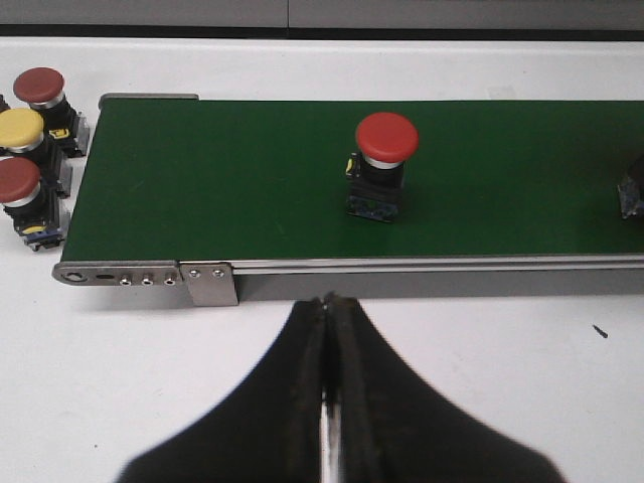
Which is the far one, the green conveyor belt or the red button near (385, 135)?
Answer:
green conveyor belt
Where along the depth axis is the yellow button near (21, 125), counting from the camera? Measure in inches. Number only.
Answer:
14.7
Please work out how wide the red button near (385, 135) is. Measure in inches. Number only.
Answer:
1.5
